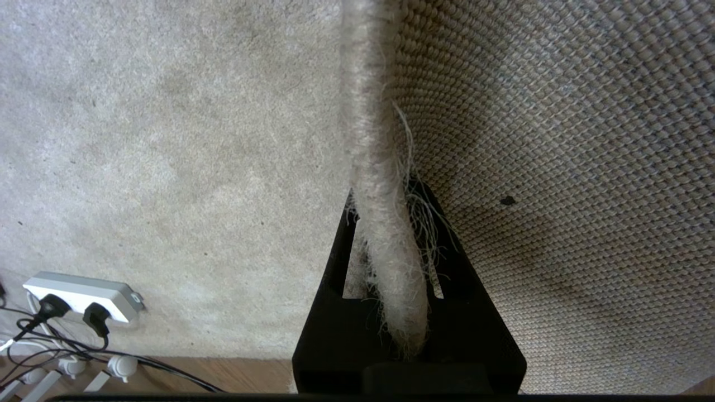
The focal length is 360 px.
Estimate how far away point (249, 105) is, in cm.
28.1
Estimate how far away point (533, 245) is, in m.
0.237
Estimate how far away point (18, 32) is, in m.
0.296
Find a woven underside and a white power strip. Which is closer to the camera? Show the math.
Woven underside: at (554, 91), depth ≈ 18.7 cm
White power strip: at (80, 291), depth ≈ 53.7 cm
Compare the depths: 18.7 < 53.7
Closer: woven underside
